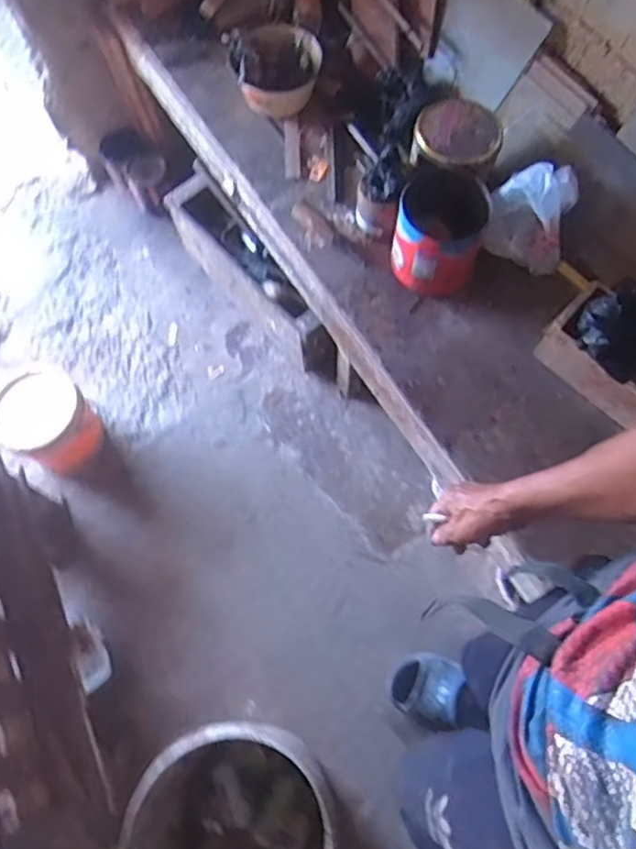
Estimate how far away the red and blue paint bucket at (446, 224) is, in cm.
109.5
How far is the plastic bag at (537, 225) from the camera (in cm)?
110.4
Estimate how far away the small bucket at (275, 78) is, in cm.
126.0
